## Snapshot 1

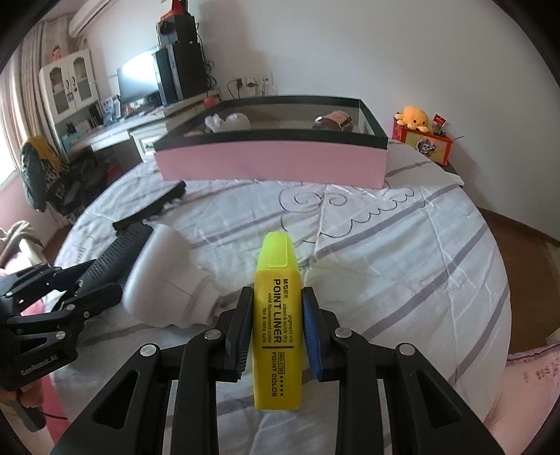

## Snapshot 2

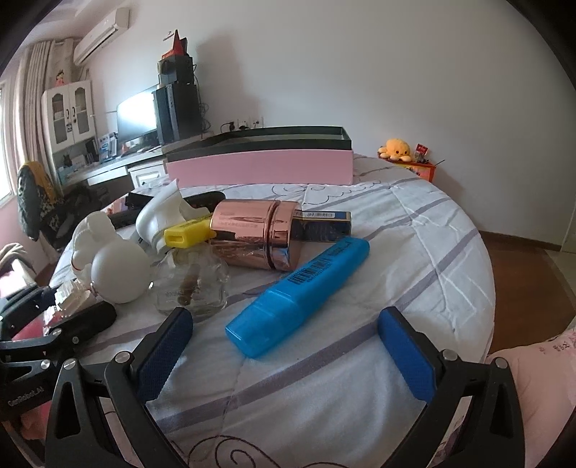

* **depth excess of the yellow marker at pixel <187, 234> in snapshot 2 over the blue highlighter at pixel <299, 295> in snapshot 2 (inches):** 0.8
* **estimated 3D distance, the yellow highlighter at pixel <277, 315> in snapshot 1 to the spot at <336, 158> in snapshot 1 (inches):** 6.4
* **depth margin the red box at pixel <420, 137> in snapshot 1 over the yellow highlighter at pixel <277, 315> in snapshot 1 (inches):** 28.6
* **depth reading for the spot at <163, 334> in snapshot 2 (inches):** 3.1
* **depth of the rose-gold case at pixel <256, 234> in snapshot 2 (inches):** 4.9
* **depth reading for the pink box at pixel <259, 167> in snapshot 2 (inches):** 11.4
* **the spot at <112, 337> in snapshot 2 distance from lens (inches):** 3.7
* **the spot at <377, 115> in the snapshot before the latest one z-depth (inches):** 39.5
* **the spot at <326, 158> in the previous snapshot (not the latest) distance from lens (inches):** 7.8
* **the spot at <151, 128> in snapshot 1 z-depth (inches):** 33.8
